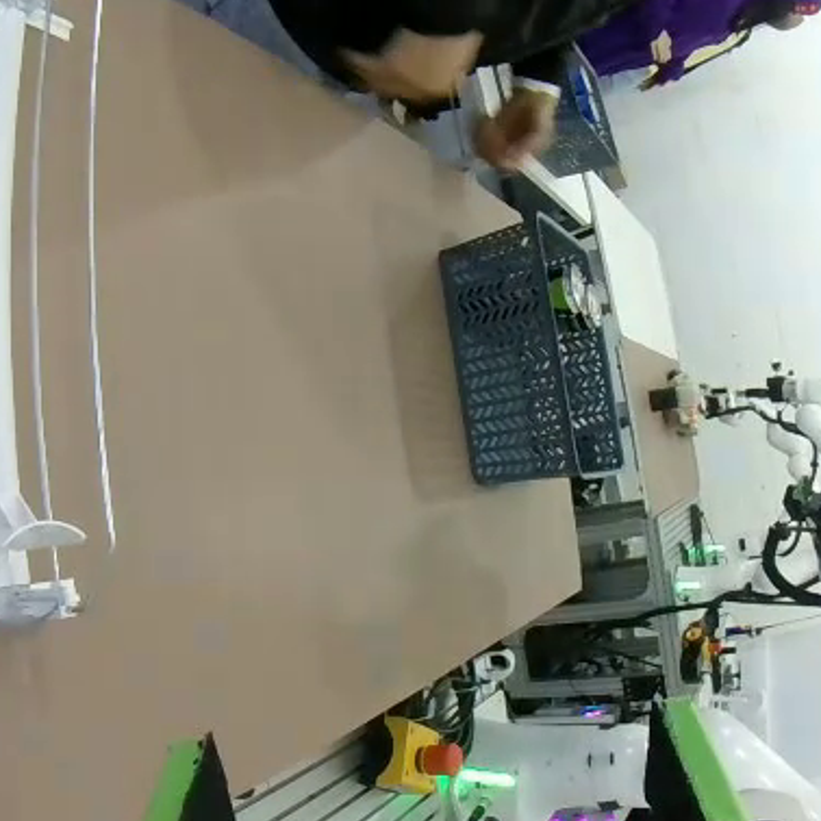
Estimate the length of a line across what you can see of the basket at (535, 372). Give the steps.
True size ≈ 28.2 cm
Edge pixels: (511, 227), (550, 476)
Size in pixels = √((550 - 511)² + (476 - 227)²) = 252 px
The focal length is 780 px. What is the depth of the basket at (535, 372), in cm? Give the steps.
Distance from the camera = focal length · true size / size in pixels = 780 · 28.2 / 252 = 87.3 cm
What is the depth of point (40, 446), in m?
0.384
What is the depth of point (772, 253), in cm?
409.6
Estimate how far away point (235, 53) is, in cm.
56.8
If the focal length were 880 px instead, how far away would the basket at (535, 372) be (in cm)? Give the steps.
Distance from the camera = focal length · true size / size in pixels = 880 · 28.2 / 252 = 98.5 cm
